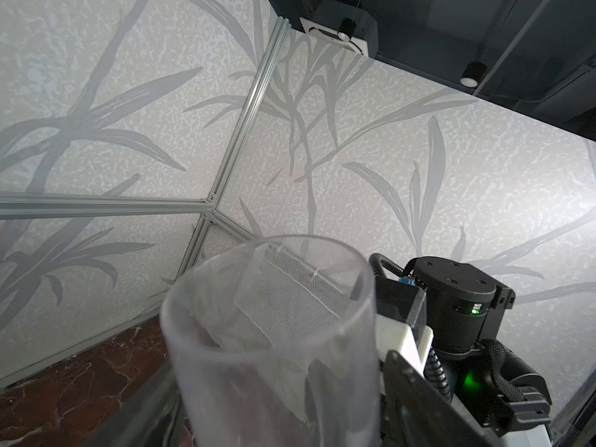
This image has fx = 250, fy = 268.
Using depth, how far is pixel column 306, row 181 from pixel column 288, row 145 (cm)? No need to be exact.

Straight-line distance, pixel column 306, row 181 to pixel column 288, row 145: 12 centimetres.

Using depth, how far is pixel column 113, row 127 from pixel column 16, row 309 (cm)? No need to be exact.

Straight-line distance, pixel column 113, row 127 to pixel column 16, row 309: 39 centimetres.

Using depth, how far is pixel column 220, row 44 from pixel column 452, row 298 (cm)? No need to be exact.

Straight-line distance, pixel column 220, row 44 to pixel column 452, row 298: 67 centimetres.

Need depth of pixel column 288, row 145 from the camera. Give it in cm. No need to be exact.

From where the picture was taken, pixel column 288, row 145 is about 76 centimetres away.

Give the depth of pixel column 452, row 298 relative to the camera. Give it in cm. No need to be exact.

Pixel column 452, row 298 sits 20 centimetres from the camera.

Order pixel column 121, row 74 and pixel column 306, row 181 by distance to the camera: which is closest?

Comparing how far pixel column 121, row 74 and pixel column 306, row 181 are from the camera, the nearer is pixel column 121, row 74.

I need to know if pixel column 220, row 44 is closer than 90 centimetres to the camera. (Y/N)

Y

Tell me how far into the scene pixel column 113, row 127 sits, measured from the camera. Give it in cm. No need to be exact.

The camera is separated from pixel column 113, row 127 by 47 centimetres.

